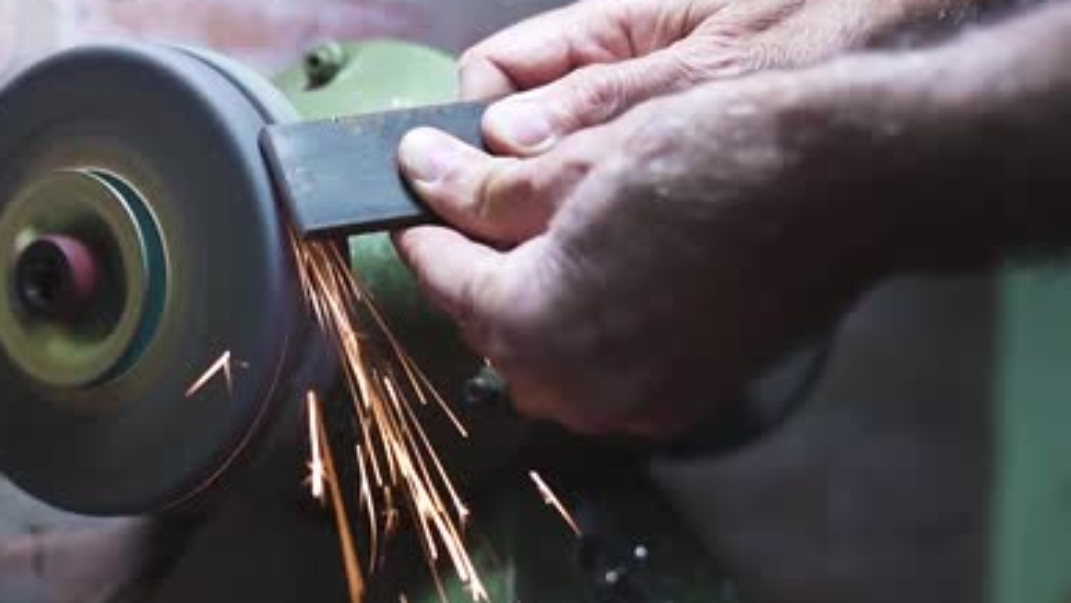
<question>Estimate the camera's range to the abrasive wheel near x=117, y=277.
a) 92.3 cm
b) 176.8 cm</question>
<answer>a</answer>
<question>Tell me how far into the scene the point at x=125, y=269 sits, measured from the camera.
a) 200.0 cm
b) 91.9 cm
c) 435.4 cm</question>
<answer>b</answer>
<question>Need depth of the point at x=397, y=316 from the camera.
a) 95.0 cm
b) 385.9 cm
c) 191.5 cm</question>
<answer>a</answer>
<question>So how far away from us is the metal workpiece in this picture?
a) 255.1 cm
b) 431.5 cm
c) 150.8 cm
d) 89.1 cm</question>
<answer>d</answer>
